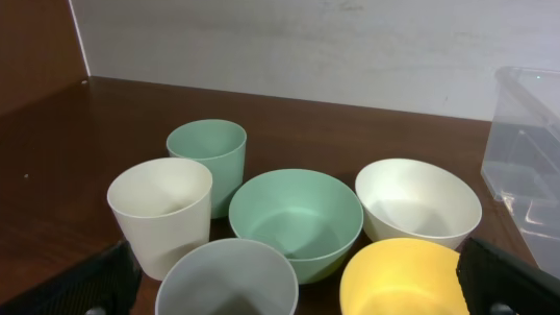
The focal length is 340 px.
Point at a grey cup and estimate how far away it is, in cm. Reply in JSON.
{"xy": [230, 284], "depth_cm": 22.7}
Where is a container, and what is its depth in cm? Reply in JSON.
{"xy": [558, 167], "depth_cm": 28.2}
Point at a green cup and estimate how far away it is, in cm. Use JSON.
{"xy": [295, 209], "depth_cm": 36.6}
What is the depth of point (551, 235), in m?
0.29
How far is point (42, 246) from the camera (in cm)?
31.3
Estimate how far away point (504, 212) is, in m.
0.39
